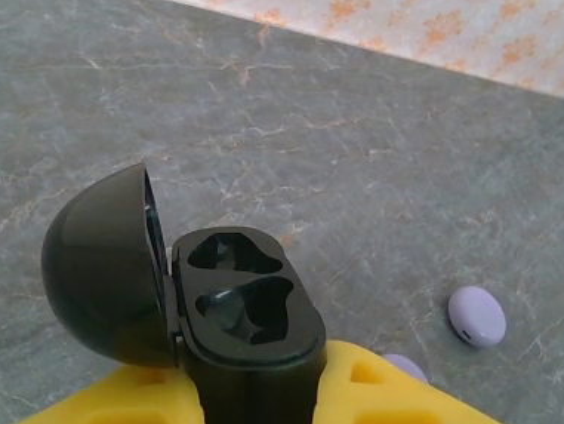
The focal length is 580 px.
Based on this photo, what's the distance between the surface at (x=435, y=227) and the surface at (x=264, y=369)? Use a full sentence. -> The actual distance between the surface at (x=435, y=227) and the surface at (x=264, y=369) is close to 48.2 cm.
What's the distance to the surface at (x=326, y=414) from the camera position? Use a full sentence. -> From the viewpoint of this photo, the surface at (x=326, y=414) is 7.1 cm away.
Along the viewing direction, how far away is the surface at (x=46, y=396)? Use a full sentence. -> Along the camera's viewing axis, the surface at (x=46, y=396) is 30.0 cm out.
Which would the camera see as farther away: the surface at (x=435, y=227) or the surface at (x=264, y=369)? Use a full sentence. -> When the surface at (x=435, y=227) and the surface at (x=264, y=369) are compared by camera distance, the farther is the surface at (x=435, y=227).
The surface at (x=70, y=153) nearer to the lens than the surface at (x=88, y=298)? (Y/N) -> N
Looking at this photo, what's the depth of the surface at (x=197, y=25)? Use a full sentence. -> From the lens, the surface at (x=197, y=25) is about 52.3 cm away.
